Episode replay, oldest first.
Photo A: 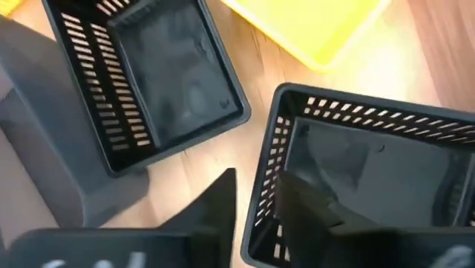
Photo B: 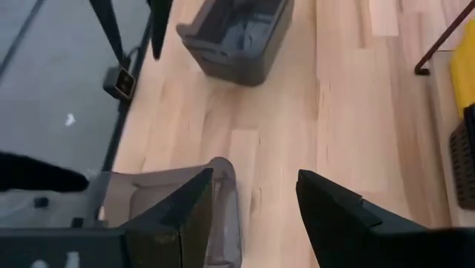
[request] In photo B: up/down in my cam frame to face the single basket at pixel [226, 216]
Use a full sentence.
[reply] As shown by the wrist cam, the gripper reaches the single basket at pixel [226, 216] in aim by moving down.
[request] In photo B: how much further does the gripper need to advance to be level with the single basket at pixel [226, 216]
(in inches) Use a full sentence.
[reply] Depth-wise, along the approach, the single basket at pixel [226, 216] lies in front of the fingers by 8 inches.
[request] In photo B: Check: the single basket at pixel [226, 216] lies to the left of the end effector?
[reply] yep
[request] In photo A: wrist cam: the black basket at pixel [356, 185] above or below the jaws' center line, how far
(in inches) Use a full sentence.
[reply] From the hand camera's perspective, the black basket at pixel [356, 185] is offset from the gripper centerline by 2 inches down.
